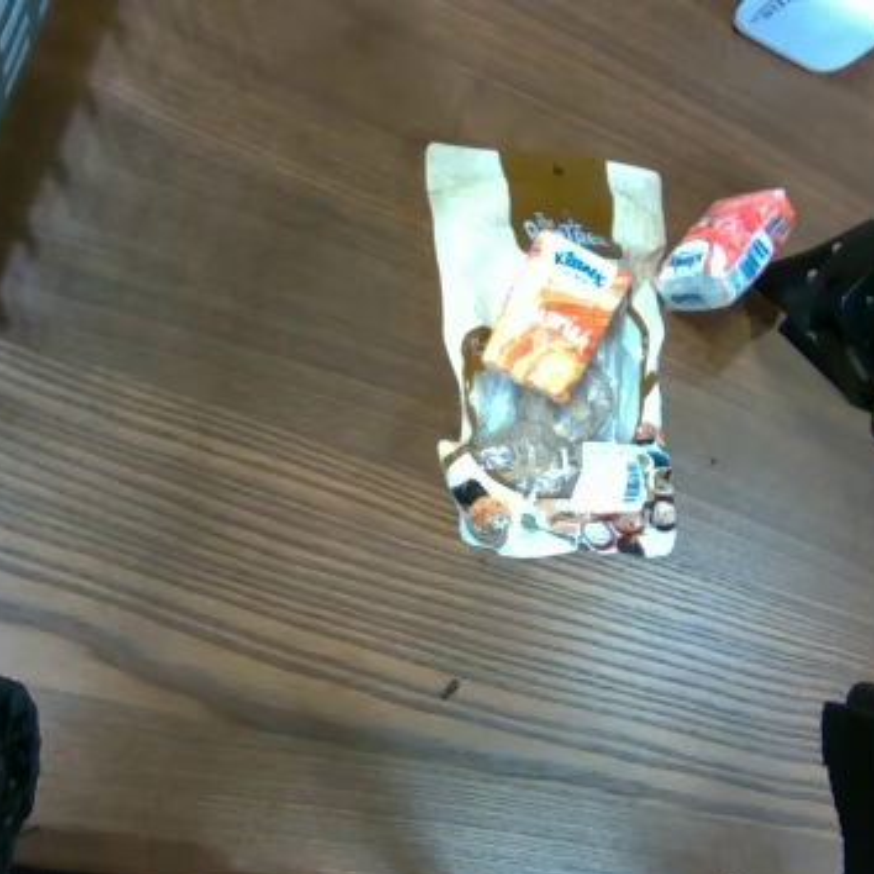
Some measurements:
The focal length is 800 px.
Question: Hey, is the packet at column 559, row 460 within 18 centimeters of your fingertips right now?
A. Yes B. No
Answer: B

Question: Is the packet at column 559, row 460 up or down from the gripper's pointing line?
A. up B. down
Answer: B

